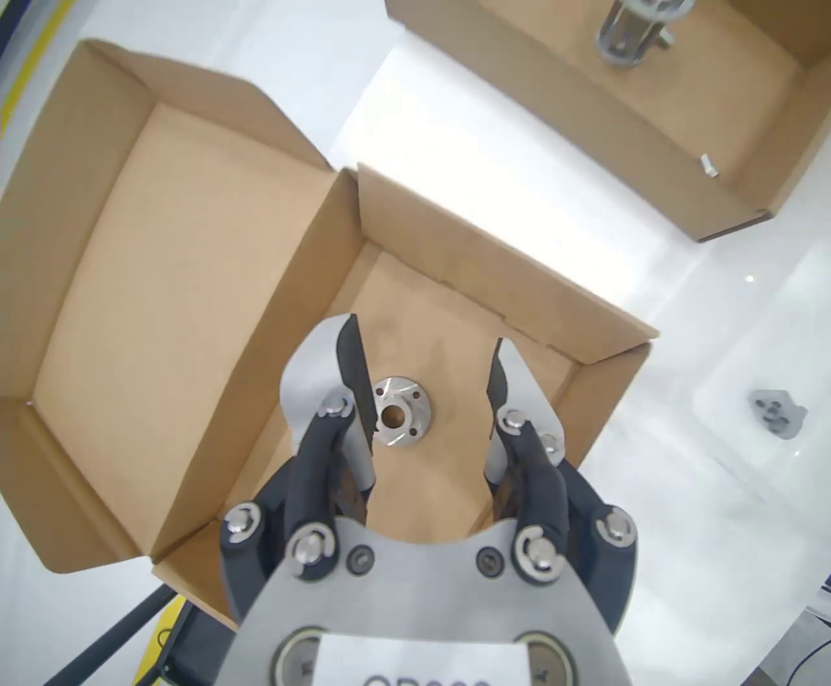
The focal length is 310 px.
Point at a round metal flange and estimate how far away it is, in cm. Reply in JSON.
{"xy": [402, 403], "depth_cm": 24.7}
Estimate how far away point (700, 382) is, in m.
0.236
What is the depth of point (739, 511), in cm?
23.6
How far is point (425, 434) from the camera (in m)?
0.253
